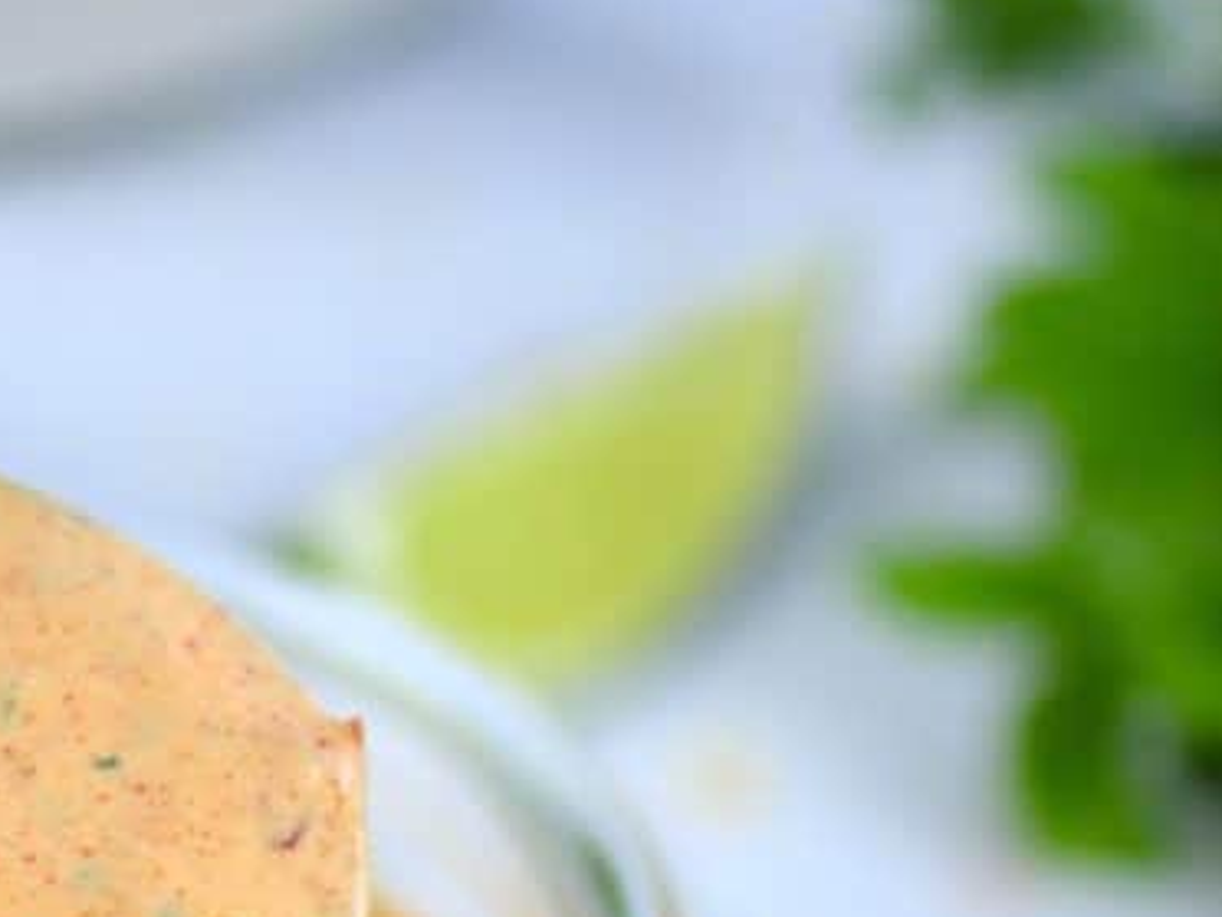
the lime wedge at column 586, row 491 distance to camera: 19.0in
